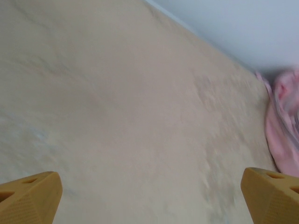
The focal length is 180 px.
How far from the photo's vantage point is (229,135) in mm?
391

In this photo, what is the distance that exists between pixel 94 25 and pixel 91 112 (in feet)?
0.54

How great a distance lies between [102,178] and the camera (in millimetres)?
236

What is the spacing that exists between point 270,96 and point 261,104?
0.06 metres

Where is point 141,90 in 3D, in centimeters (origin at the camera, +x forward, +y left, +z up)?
(31.5, 1.2, 3.5)

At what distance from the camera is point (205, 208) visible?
296mm

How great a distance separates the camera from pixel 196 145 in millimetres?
335

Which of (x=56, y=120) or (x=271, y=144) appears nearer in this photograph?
(x=56, y=120)

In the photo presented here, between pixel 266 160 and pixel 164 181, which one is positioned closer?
pixel 164 181

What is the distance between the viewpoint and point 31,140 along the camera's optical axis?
211 mm

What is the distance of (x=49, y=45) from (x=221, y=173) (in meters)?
0.36

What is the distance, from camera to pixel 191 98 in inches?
14.65

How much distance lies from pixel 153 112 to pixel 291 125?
358mm

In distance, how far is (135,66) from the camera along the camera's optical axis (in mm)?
329

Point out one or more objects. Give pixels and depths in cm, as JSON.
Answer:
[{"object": "bag", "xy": [285, 126], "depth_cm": 43.4}]

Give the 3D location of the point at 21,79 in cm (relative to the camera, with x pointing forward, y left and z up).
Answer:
(22.9, 16.1, 4.0)

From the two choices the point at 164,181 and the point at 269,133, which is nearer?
the point at 164,181

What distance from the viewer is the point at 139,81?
1.054 ft
